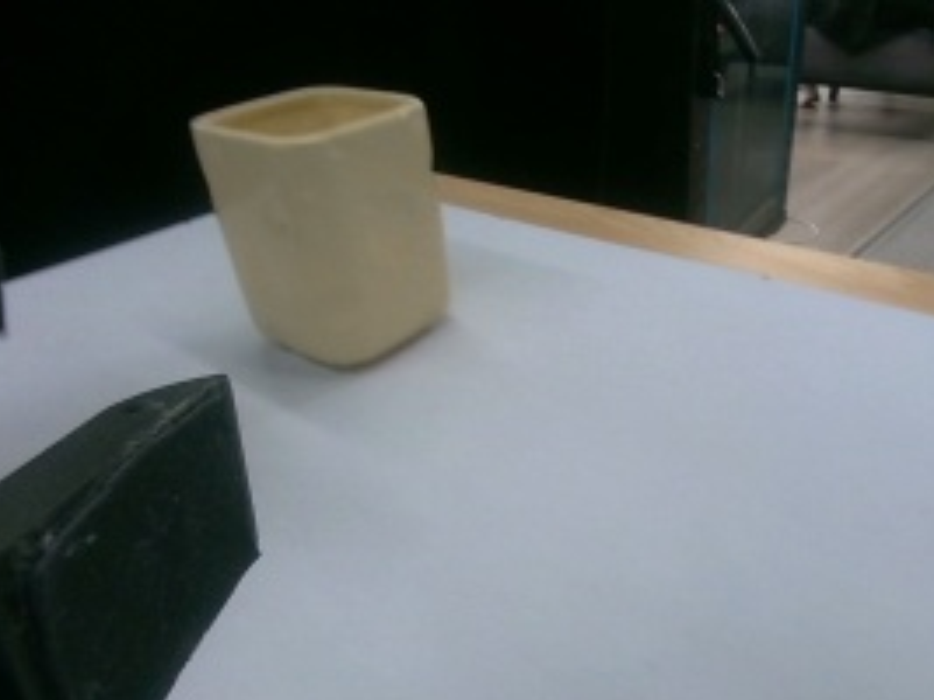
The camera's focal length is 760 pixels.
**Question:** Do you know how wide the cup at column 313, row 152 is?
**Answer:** Approximately 10.1 cm.

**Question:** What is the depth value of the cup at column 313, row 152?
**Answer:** Approximately 30.5 cm.

